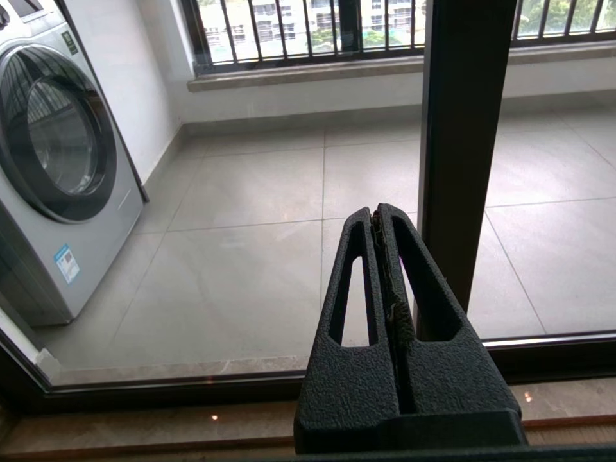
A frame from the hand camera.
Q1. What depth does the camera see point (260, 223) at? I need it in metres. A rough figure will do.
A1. 1.44 m.

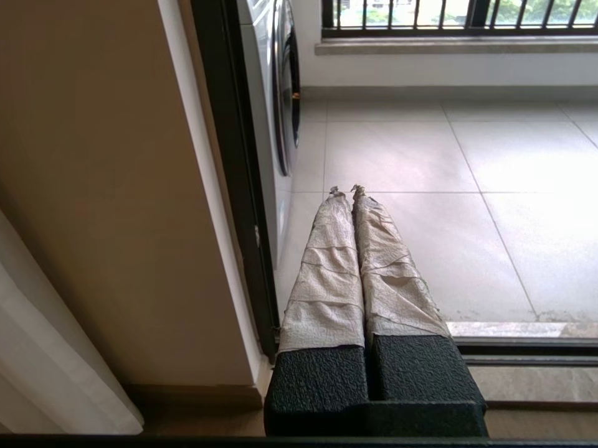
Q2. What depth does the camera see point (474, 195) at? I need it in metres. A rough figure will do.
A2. 1.41 m.

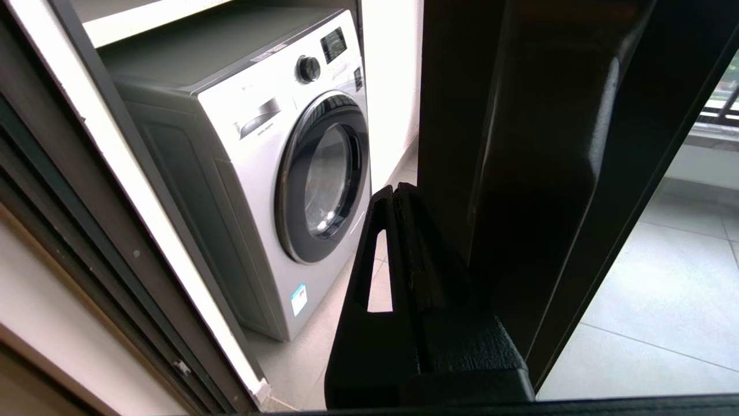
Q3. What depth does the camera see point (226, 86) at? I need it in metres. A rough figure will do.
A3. 0.67 m.

